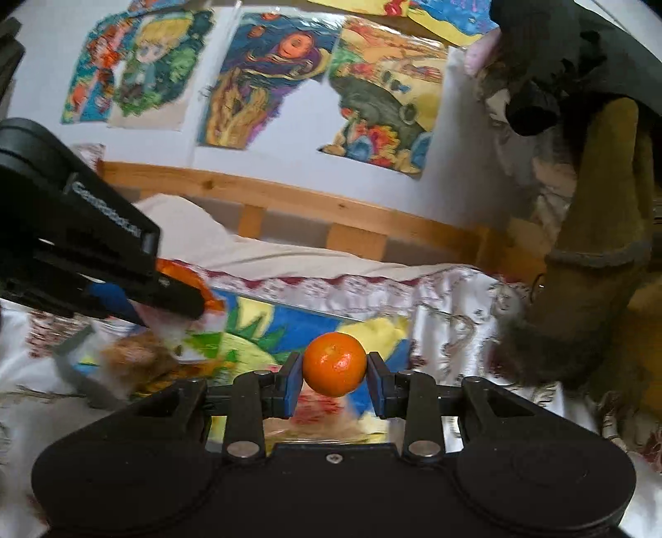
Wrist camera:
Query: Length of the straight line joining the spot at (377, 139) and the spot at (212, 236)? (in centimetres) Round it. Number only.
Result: 41
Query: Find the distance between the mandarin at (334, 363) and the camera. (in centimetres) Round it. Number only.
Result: 13
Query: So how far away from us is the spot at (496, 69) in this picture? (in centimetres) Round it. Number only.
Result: 39
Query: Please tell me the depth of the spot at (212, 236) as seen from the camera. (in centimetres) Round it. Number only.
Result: 56
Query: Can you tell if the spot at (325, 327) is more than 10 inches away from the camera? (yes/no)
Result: Yes.
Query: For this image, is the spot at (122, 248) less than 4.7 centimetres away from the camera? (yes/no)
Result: No.
